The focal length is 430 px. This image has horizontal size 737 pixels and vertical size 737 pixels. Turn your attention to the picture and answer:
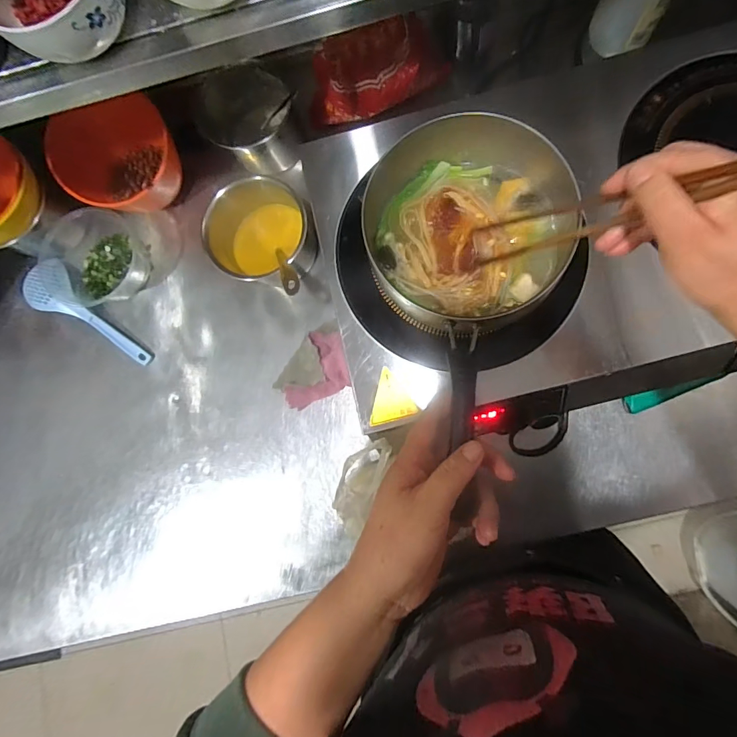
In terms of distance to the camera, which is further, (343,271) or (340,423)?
(340,423)

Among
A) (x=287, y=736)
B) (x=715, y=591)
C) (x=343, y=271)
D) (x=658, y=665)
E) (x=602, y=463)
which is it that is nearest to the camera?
(x=658, y=665)

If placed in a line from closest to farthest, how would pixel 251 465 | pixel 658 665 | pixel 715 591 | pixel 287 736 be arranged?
pixel 658 665
pixel 287 736
pixel 251 465
pixel 715 591

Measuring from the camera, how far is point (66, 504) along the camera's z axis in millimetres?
672

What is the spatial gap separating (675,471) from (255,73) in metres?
0.793

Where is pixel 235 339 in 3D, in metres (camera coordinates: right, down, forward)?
(-0.192, -0.048, 0.646)

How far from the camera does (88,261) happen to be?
0.682 m

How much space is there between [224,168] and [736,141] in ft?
2.231

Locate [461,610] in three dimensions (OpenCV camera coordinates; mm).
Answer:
(75, 186, 352)

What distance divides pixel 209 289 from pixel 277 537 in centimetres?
37.3

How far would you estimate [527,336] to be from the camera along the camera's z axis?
46.3cm

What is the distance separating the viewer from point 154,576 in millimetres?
656

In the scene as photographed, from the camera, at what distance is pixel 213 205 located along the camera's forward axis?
1.853ft

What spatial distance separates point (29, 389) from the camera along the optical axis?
0.702 metres

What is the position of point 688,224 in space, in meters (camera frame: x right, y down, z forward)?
(0.184, -0.083, 0.221)

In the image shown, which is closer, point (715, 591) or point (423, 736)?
point (423, 736)

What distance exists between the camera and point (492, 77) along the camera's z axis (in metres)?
0.589

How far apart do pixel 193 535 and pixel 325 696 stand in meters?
0.410

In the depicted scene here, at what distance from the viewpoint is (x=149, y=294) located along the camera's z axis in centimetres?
67.8

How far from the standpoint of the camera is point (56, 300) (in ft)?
2.157

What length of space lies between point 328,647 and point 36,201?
67.2 cm

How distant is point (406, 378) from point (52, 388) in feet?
1.807

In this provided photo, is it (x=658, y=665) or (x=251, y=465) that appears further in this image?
(x=251, y=465)
